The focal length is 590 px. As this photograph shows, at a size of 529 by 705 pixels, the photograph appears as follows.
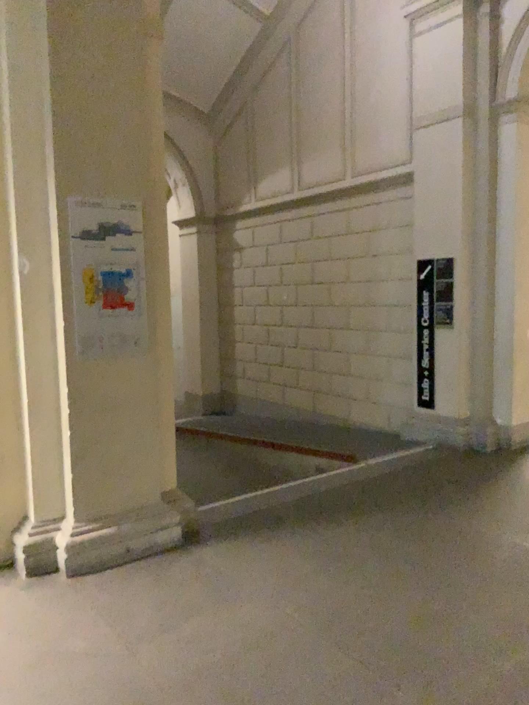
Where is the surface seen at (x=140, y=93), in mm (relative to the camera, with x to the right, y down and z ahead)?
(-721, -1481, 3428)

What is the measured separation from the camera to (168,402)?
3.63 m

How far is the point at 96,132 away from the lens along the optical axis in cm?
329

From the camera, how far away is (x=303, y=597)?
117 inches

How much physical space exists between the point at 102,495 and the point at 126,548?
1.10ft

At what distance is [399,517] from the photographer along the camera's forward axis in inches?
156

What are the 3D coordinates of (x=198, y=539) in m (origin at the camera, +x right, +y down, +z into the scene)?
(-0.42, 1.18, 3.69)

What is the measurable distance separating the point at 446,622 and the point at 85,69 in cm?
336

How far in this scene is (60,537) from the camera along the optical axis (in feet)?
10.9

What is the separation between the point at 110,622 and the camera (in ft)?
9.19

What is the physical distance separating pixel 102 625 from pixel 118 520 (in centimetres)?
75

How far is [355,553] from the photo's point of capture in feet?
11.3

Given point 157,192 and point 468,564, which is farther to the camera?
point 157,192

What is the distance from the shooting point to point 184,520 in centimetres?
367

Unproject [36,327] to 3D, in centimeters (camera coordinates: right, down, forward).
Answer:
(-128, -13, 331)

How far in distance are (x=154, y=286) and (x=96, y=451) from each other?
102cm

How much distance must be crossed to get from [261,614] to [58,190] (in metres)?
2.41

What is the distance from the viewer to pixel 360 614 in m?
2.82

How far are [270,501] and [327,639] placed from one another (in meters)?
1.62
